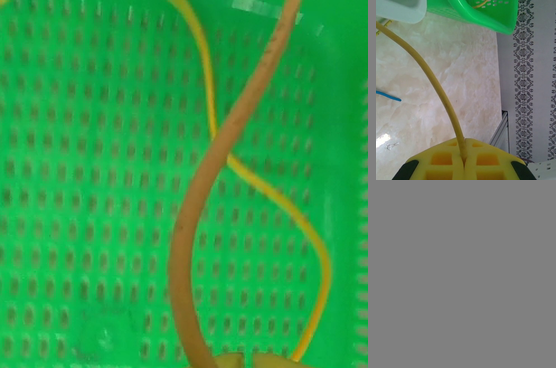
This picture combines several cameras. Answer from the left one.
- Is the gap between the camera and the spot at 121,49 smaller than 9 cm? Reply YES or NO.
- NO
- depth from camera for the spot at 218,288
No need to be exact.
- The spot at 218,288 sits about 19 cm away.
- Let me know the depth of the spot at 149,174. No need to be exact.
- About 19 cm from the camera.
